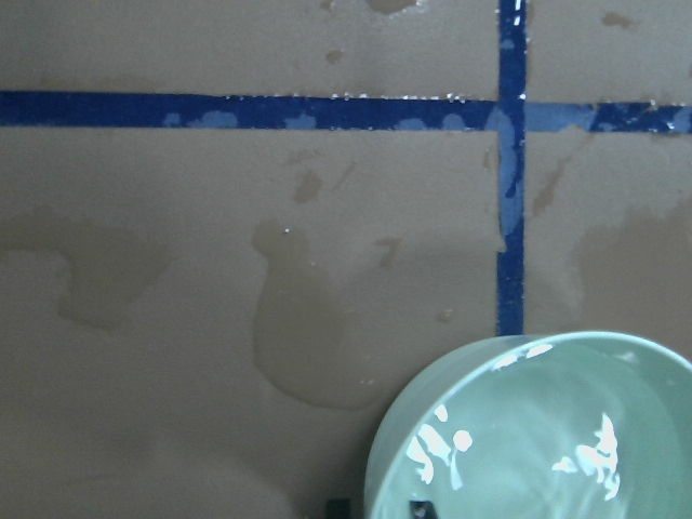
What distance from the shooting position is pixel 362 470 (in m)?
0.171

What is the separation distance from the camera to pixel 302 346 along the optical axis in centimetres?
16.3

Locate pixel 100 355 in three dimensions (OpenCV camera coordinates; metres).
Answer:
(-0.074, 0.028, 0.152)

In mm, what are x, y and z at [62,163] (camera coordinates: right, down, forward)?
(-82, -29, 145)

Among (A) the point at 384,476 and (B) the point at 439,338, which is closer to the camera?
(A) the point at 384,476

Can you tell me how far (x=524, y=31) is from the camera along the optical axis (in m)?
0.167

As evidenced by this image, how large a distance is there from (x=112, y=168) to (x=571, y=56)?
153 millimetres

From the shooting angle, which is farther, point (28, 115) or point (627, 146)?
point (627, 146)

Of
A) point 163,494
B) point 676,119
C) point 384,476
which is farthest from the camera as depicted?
point 676,119

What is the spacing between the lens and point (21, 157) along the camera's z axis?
5.62 inches

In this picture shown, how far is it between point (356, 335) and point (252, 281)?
0.038 metres

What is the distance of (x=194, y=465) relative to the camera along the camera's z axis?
0.160 m

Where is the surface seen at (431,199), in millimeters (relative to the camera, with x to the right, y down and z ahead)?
(28, -21, 167)

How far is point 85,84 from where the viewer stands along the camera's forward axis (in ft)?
0.474

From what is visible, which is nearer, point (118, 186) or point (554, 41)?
point (118, 186)

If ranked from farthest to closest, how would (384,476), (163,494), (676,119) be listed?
(676,119)
(163,494)
(384,476)

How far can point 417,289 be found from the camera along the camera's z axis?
16.8 centimetres

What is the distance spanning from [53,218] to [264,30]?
8.3cm

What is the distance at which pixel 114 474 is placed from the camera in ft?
0.511

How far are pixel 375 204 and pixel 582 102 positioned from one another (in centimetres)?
8.1

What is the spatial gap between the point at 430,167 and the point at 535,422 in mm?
94

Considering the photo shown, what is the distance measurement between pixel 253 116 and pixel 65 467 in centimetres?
12.2

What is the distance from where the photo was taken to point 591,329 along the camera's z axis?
0.182 metres
